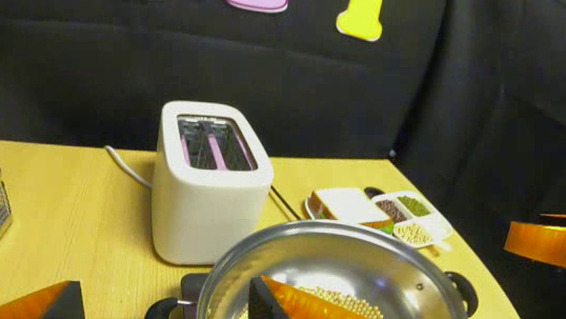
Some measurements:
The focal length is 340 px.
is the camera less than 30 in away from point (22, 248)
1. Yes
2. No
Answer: 1.
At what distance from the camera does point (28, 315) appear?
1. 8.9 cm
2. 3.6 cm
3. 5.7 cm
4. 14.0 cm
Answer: 1.
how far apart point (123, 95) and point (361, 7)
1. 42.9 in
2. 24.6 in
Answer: 2.
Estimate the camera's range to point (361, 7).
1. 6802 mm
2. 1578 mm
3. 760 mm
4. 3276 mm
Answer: 3.
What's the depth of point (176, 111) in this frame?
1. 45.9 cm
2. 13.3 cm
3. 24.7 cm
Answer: 1.
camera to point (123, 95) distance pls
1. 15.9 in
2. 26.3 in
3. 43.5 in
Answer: 2.
